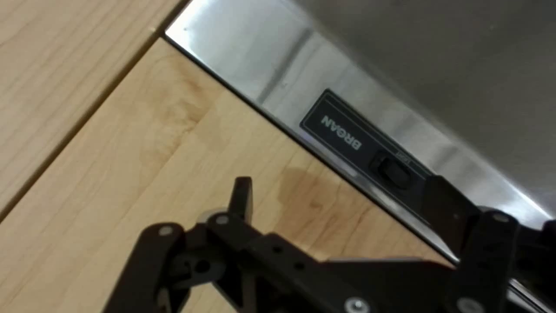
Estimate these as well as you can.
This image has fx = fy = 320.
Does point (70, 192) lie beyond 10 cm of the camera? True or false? true
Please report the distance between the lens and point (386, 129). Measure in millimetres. 206 mm
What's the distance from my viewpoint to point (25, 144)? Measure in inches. 7.2 in
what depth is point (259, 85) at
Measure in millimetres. 199 mm
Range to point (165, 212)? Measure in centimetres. 18.8 cm
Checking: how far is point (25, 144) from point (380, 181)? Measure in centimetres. 21.2 cm
